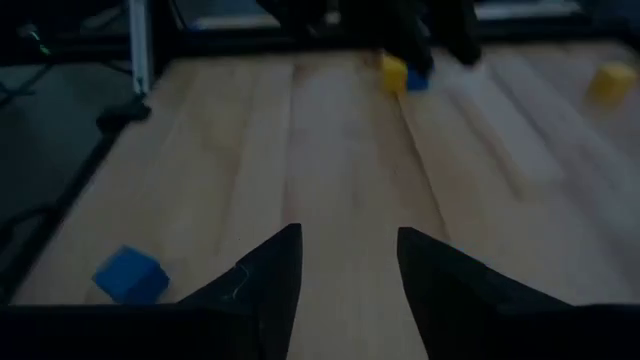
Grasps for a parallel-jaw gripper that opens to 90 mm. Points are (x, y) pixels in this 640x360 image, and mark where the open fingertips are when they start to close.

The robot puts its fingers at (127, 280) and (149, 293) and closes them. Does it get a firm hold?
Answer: No

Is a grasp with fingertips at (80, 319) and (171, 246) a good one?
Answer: Yes

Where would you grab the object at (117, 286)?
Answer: [[88, 330], [173, 246]]

